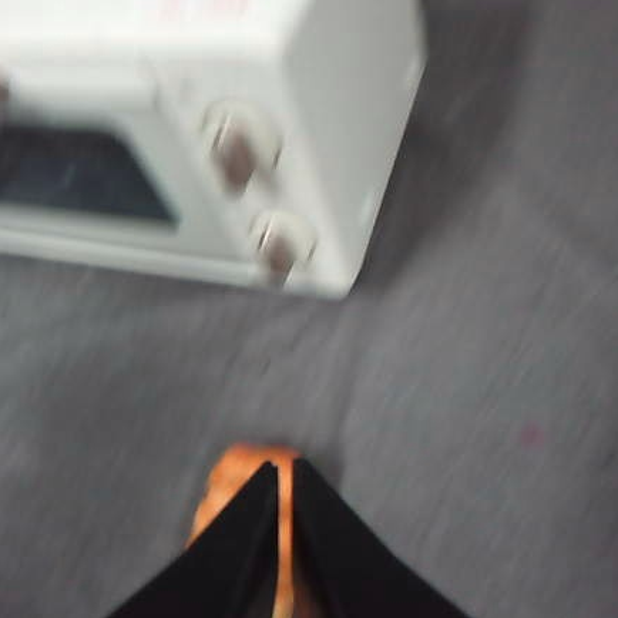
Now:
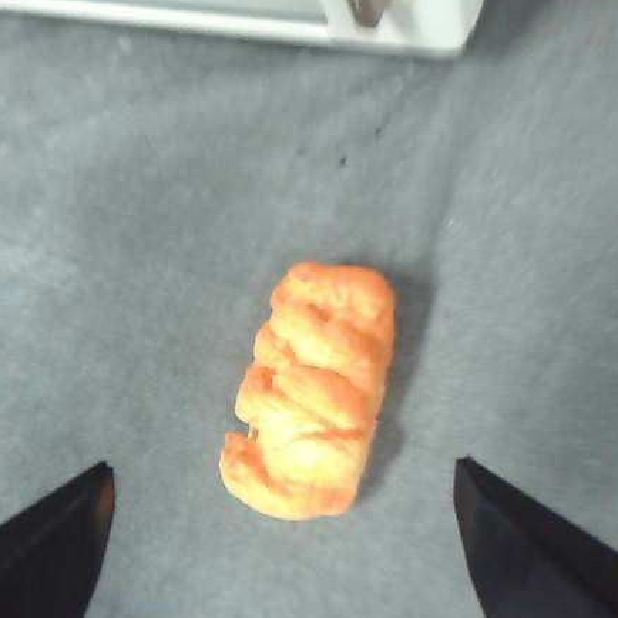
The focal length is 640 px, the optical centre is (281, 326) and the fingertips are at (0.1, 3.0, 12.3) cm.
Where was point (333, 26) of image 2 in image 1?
[253, 274]
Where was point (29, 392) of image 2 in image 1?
out of view
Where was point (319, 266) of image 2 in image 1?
[250, 447]
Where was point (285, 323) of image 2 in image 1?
[222, 496]
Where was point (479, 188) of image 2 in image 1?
[372, 388]
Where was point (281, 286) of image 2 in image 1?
[218, 465]
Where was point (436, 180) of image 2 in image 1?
[339, 381]
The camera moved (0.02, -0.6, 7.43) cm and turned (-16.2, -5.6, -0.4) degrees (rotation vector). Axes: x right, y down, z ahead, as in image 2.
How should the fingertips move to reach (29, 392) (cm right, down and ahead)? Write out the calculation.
Same point in image 1: out of view, so can't triangulate
Depth by eye ~ 34.3 cm
Right of the camera = (x - centre x) * depth / focal length = (29 - 281) * 34.3 / 640 = -13.5 cm
Down from the camera = (y - centre y) * depth / focal length = (392 - 326) * 34.3 / 640 = 3.5 cm
From the fingertips = (right, down, depth) - fingertips = (-13.5, 3.5, 34.3) - (0.1, 3.0, 12.3) = (-13.6, 0.5, 22.0) cm
Between the fingers? no
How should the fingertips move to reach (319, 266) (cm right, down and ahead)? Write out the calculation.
Same point in image 1: (250, 447)
Lens distortion: small
Without the rotation = (250, 447) rotated by (16.2, 5.6, 0.4) degrees = (313, 264)
Parallax in x = 313 - 319 = -6 px, too small to triangulate
Depth by eye ~ 27.6 cm
Right of the camera = (x - centre x) * depth / focal length = (319 - 281) * 27.6 / 640 = 1.6 cm
Down from the camera = (y - centre y) * depth / focal length = (266 - 326) * 27.6 / 640 = -2.6 cm
From the fingertips = (right, down, depth) - fingertips = (1.6, -2.6, 27.6) - (0.1, 3.0, 12.3) = (1.5, -5.6, 15.3) cm
Between the fingers? no
